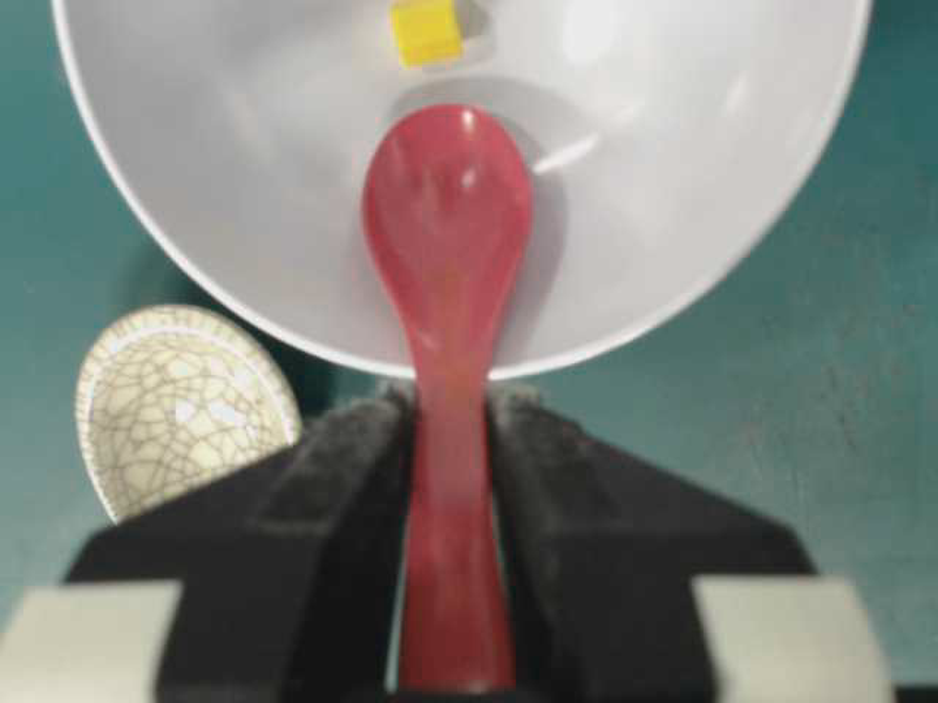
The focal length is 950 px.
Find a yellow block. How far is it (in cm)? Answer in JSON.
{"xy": [427, 30], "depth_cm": 21.8}
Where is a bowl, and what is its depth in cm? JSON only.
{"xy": [705, 220], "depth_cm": 19.2}
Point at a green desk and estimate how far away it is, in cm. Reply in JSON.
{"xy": [821, 397], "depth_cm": 24.8}
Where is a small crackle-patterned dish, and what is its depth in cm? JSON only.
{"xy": [176, 404], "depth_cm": 26.2}
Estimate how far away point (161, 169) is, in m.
0.197
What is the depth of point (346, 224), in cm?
22.3
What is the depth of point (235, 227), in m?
0.205
